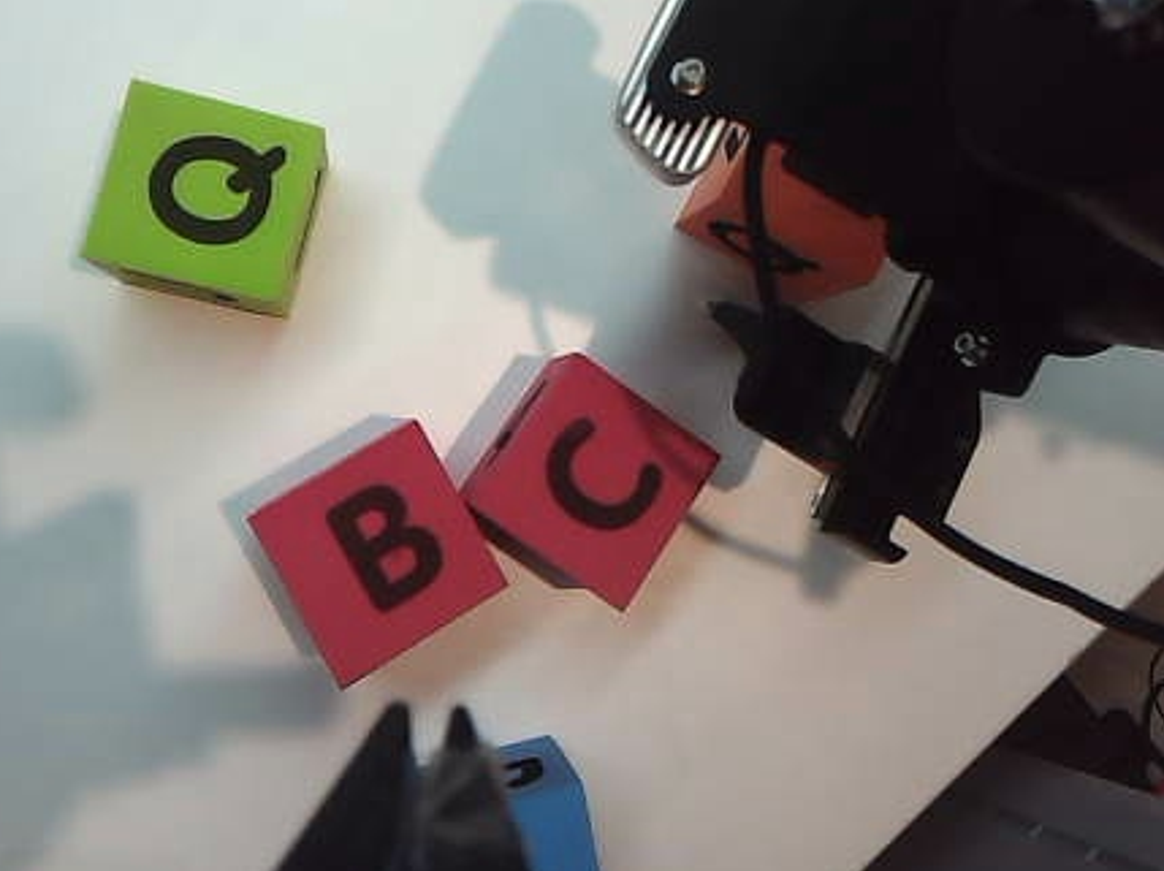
[request] Sliding the cube located at (204, 210) toward the blue block located at (549, 799)? Push it left or right, as the camera sees it?
[reply] right
[request] After mirroring the image horizontally, which of the two has the larger x coordinate, the cube located at (204, 210) or the blue block located at (549, 799)?
[reply] the cube
[request] Trimming the picture strip by strip from its top, does the cube located at (204, 210) survive longer than the red block located at (378, 554)?
[reply] no
